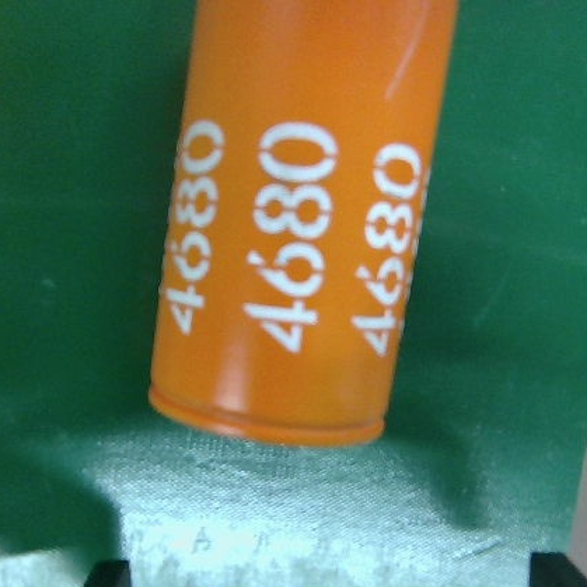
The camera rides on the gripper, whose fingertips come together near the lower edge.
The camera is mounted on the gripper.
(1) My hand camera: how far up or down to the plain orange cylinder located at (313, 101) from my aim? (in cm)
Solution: up by 10.3
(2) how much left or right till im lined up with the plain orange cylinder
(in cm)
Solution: left by 0.6
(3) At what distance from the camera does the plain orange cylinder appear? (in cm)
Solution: 10.8
